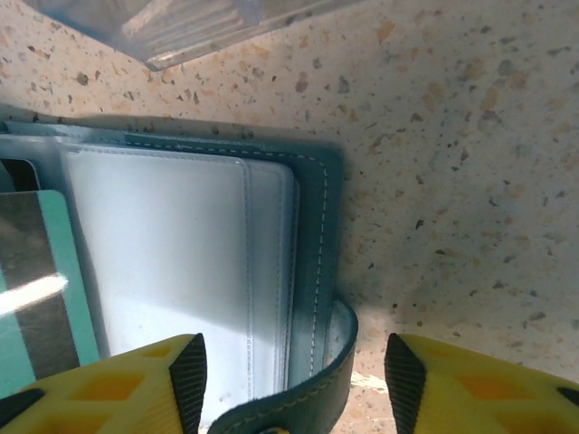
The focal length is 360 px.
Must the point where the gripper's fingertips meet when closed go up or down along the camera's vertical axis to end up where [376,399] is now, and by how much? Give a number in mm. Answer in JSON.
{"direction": "down", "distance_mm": 22}

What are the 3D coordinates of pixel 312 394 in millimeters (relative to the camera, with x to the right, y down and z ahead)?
(4, 35, 71)

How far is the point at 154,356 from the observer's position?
3.00 inches

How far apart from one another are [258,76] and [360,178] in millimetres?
35

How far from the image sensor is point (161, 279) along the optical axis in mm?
105

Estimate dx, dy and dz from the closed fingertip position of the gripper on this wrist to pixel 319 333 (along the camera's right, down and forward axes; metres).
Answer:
(0.007, -0.003, 0.006)

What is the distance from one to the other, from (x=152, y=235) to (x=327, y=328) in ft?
0.183

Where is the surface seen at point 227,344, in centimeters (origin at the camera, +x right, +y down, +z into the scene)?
(-1.9, 3.7, 10.7)

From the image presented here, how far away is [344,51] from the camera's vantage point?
0.256 feet

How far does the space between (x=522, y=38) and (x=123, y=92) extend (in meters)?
0.095

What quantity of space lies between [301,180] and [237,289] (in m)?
0.036

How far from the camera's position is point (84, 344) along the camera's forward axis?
11.7cm

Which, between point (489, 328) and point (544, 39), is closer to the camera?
point (544, 39)

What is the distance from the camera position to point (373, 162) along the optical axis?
8.5 centimetres

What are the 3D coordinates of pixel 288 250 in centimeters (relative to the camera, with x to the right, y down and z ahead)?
(-0.1, 0.8, 9.1)

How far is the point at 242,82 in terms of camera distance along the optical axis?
86 millimetres

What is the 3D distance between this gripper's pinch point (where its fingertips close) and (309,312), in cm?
1.1

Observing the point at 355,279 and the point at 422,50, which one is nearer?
the point at 422,50

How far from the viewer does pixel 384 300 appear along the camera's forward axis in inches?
3.84

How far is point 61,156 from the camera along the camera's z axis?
99 millimetres

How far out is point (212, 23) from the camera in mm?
83

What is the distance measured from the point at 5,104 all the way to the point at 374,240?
118 mm

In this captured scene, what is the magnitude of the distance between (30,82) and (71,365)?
0.089 m

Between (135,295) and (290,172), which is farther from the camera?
(135,295)

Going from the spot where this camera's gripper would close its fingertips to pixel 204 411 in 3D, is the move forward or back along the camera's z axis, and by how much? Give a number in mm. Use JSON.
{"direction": "forward", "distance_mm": 28}
